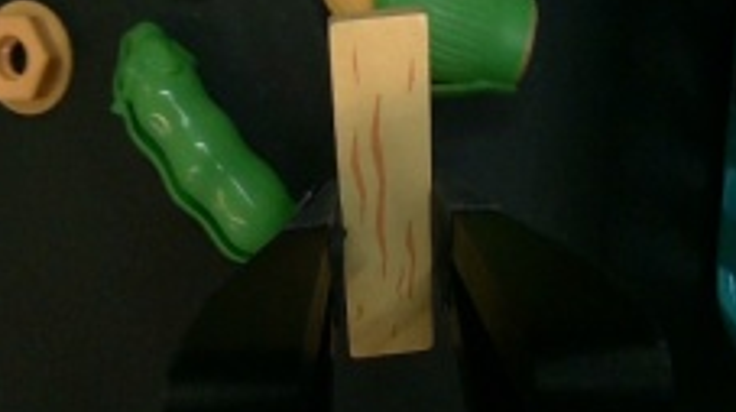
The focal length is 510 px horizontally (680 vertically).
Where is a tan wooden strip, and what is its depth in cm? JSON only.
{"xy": [377, 63], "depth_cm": 11.7}
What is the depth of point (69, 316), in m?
0.20
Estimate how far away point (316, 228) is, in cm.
11.1
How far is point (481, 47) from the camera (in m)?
0.17
